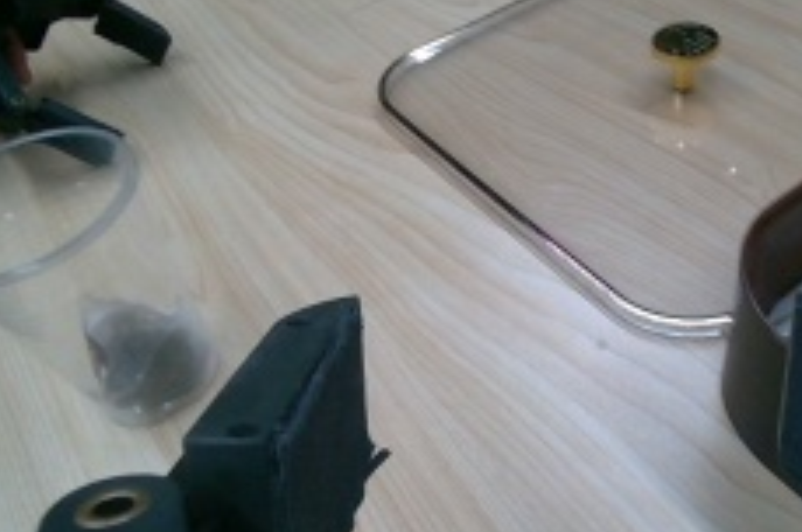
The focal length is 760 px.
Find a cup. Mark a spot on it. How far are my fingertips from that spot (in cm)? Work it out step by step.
Where the fingertips would meet: at (569, 352), depth ≈ 11.2 cm
Cup: at (82, 285), depth ≈ 22.5 cm
Ahead = object depth - fingertip depth = 22.5 - 11.2 = 11.3 cm
Right of the fingertips ≈ -13.5 cm
Down from the fingertips ≈ -1.2 cm
Straight-line distance = sqrt(ahead^2 + right^2 + down^2) = sqrt(11.3^2 + (-13.5)^2 + (-1.2)^2) = 17.6 cm
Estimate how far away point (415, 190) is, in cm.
35.7
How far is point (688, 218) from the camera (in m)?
0.327
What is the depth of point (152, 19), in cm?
49.9
